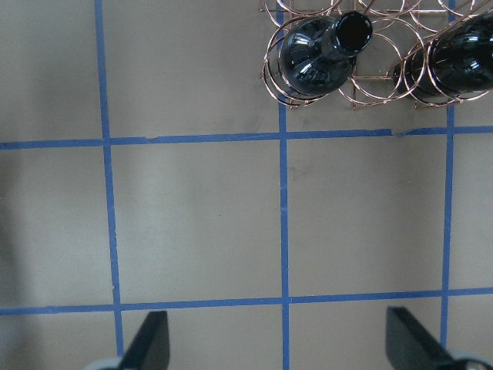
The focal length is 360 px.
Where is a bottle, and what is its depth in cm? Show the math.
Pixel: (320, 48)
Edges: (321, 16), (330, 91)
Span in the image = sqrt((330 - 321)^2 + (91 - 16)^2) = 76 px
Actual span ≈ 6.7 cm
Depth = focal length * actual span / span in the image = 360 * 6.7 / 76 = 31.7 cm
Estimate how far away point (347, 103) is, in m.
0.499
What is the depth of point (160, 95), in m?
0.491
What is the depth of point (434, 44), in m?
0.384
